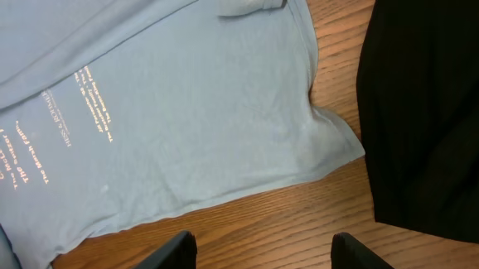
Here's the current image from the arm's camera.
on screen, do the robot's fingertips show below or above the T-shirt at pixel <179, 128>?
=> below
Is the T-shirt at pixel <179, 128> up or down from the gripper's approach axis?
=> down
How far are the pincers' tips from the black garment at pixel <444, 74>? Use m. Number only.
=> 0.215
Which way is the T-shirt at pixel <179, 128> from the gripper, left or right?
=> left
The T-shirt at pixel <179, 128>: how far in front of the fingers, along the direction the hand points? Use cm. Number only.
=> 20.3
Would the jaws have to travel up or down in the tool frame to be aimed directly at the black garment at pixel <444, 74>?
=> up
